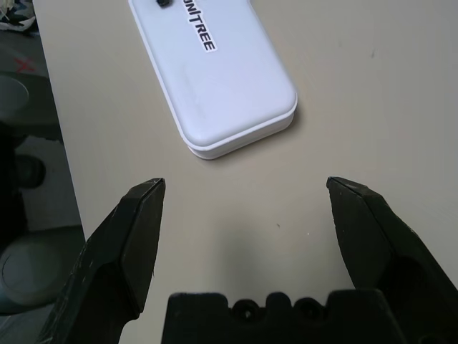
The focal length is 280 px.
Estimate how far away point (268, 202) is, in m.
0.196
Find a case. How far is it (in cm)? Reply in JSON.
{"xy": [215, 71], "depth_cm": 20.8}
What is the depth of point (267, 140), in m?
0.209
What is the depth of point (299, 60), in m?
0.222
